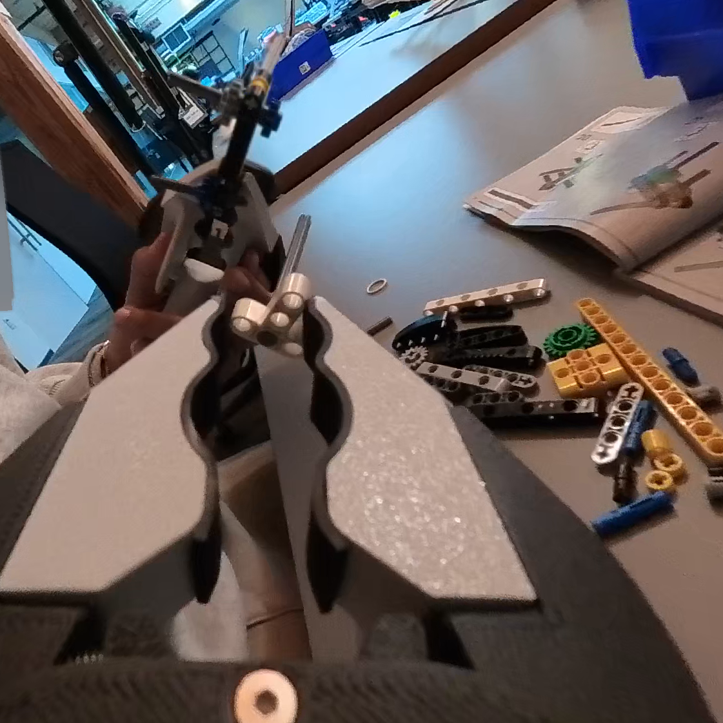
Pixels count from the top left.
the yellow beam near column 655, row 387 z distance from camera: 216 mm
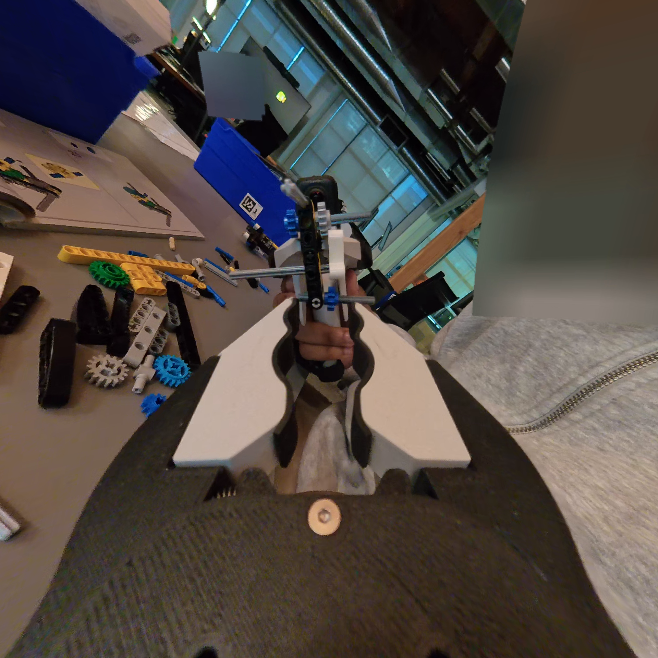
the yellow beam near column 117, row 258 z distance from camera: 194 mm
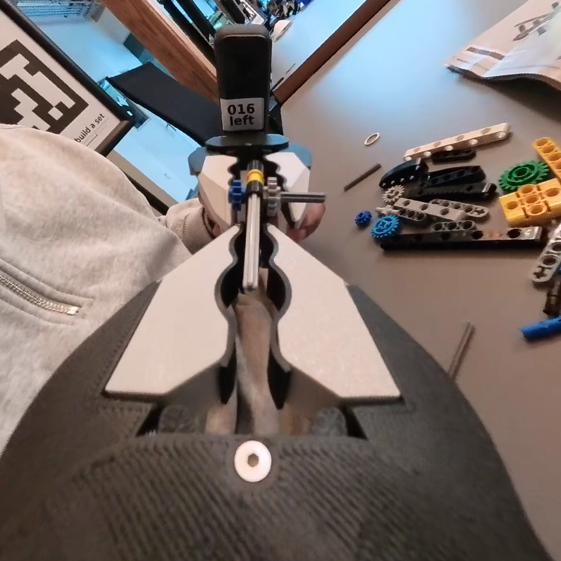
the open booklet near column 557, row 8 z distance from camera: 233 mm
